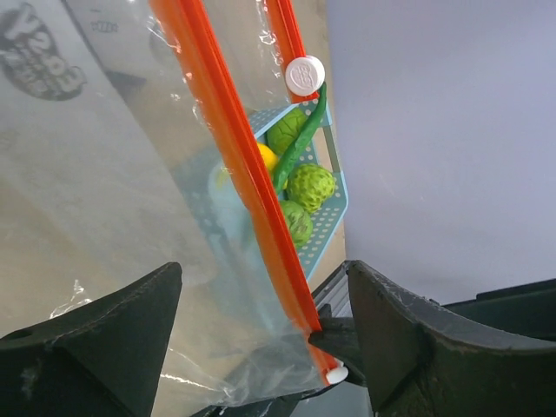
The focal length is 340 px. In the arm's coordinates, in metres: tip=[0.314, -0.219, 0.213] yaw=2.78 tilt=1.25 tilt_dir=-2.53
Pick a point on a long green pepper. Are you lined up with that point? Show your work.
Long green pepper: at (294, 151)
Going straight down, the gripper lands at: (39, 254)
Gap right in the picture ≈ 0.266 m
Gap up in the picture ≈ 0.126 m
Picture right, in the arm's axes = (cos(yaw), sin(yaw)) = (cos(2.78), sin(2.78)) = (-0.935, 0.354)
Picture up, in the arm's axes = (-sin(yaw), cos(yaw)) = (-0.354, -0.935)
Move = gap right × picture right + gap up × picture up = 0.266 × (-0.935, 0.354) + 0.126 × (-0.354, -0.935) = (-0.293, -0.024) m
Target = tip + move = (0.314, -0.219) + (-0.293, -0.024) = (0.021, -0.243) m
Length of the move = √((-0.293)² + (-0.024)²) = 0.294 m
Lined up (within 0.02 m)? 0.294 ≥ 0.02, so no
